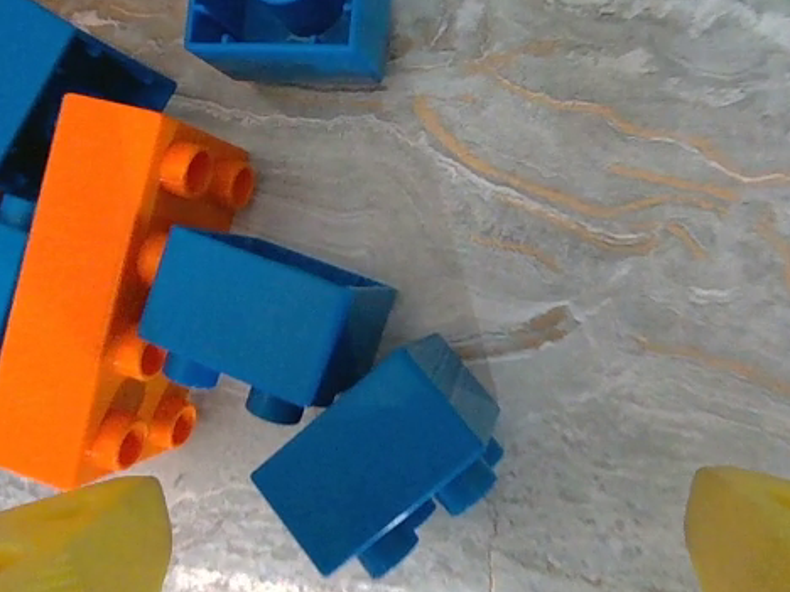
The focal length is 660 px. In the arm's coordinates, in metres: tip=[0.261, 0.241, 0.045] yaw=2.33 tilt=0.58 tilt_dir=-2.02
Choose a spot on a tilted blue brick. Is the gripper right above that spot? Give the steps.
Tilted blue brick: pixel (377, 459)
Where the gripper would land: (429, 503)
Gap right in the image ≈ -0.007 m
Gap up in the image ≈ 0.005 m
Image right, in the arm's axes = (cos(yaw), sin(yaw)) = (cos(2.33), sin(2.33)) = (-0.688, 0.725)
Image up, in the arm's axes = (-sin(yaw), cos(yaw)) = (-0.725, -0.688)
Move = gap right × image right + gap up × image up = -0.007 × (-0.688, 0.725) + 0.005 × (-0.725, -0.688) = (0.001, -0.009) m
Goal = tip + move = (0.261, 0.241) + (0.001, -0.009) = (0.262, 0.232) m
Distance to move = √(0.001² + (-0.009)²) = 0.009 m
Lined up (within 0.02 m)? 0.009 < 0.02, so yes
